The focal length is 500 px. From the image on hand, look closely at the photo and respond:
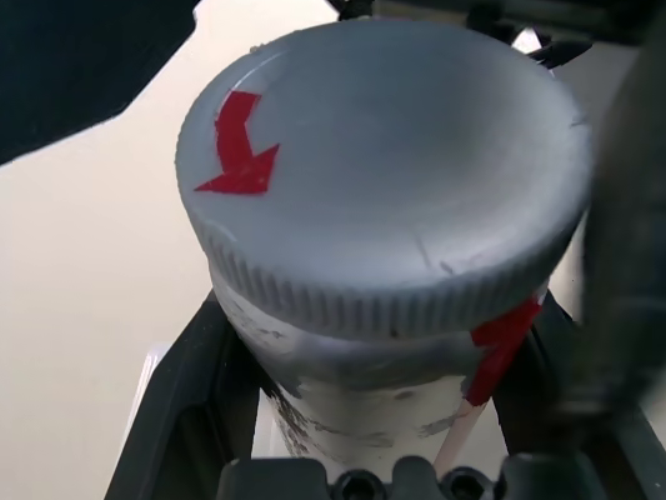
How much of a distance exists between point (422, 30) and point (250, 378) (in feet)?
0.234

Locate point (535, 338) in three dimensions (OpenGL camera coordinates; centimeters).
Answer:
(3.5, -1.5, -8.5)

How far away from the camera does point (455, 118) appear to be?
68mm

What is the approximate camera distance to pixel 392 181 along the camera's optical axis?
63 mm

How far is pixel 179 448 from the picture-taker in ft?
0.247

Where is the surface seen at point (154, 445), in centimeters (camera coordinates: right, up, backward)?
(-2.7, -2.9, -7.2)

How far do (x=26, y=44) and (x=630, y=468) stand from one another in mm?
98

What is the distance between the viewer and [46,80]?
0.069m

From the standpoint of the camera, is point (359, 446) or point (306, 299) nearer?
point (306, 299)

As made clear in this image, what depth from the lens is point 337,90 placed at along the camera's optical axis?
0.073m

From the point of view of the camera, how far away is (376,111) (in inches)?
2.75

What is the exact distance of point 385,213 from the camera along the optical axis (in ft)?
0.199

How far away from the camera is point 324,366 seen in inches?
2.77

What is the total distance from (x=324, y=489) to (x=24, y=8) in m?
0.072

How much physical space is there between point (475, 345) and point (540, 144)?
2.8 cm

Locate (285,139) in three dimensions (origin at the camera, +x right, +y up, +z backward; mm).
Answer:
(-7, 15, -69)

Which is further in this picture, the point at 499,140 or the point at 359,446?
the point at 359,446

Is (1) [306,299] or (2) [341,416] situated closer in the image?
(1) [306,299]

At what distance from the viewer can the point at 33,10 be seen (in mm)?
65

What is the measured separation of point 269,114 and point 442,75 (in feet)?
0.085
